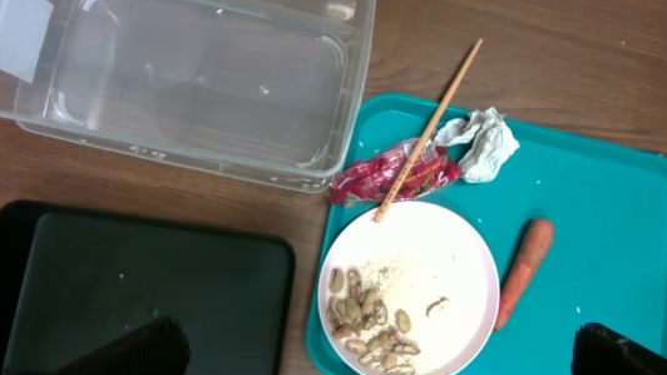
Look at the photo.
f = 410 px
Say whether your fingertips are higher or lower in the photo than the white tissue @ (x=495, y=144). lower
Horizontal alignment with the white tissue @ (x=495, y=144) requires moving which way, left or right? right
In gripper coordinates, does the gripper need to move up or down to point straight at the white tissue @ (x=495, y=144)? down
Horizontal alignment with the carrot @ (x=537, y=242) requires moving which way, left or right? right
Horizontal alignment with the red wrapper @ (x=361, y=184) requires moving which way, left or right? left
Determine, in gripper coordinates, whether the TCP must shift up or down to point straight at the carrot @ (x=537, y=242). down
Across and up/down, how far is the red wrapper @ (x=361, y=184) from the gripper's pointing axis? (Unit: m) left: 0.019m, then down: 0.100m
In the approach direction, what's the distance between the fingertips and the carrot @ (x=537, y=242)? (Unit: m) 0.292m
